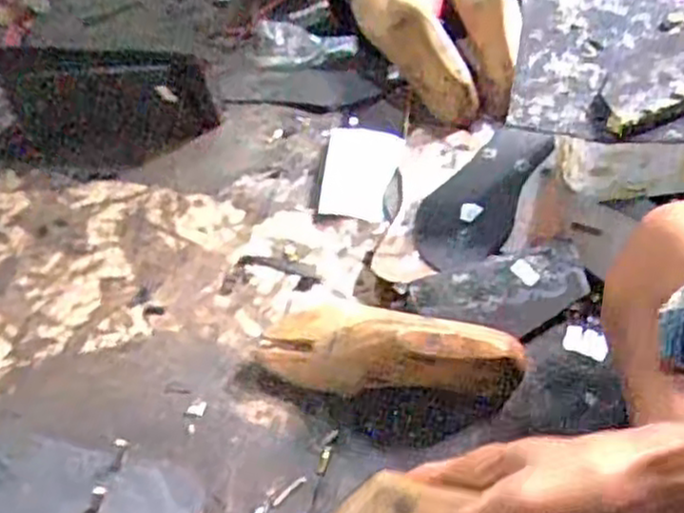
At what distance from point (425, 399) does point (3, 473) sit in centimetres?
33.6

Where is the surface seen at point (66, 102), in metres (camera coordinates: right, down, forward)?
(-0.309, -0.174, 0.881)

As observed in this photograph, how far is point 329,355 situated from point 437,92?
0.328 meters

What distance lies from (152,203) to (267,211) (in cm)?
12.5

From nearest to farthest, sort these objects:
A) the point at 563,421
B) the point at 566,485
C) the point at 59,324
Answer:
the point at 566,485 → the point at 563,421 → the point at 59,324

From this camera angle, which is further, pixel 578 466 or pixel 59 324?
pixel 59 324

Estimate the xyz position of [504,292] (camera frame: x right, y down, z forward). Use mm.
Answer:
(143, 32, 638)

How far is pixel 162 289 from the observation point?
0.749 meters

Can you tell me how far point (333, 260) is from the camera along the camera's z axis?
0.732 m

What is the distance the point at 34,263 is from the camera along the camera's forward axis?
81.2 centimetres

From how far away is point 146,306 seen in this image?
0.740m

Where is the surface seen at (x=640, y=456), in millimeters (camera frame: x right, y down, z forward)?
(157, 105, 373)

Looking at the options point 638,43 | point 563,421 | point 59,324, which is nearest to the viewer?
point 563,421

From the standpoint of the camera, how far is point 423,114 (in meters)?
0.843

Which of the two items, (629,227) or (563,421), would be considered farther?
(629,227)

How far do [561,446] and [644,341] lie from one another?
0.123 meters

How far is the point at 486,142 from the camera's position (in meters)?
0.793

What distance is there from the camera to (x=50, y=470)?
0.609m

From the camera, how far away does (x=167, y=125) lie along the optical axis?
87.3 cm

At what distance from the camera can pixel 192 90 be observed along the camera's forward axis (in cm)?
87.9

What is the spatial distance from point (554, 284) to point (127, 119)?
0.521 meters

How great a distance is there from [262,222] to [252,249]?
0.116 ft

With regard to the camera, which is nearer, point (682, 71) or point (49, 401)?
point (682, 71)
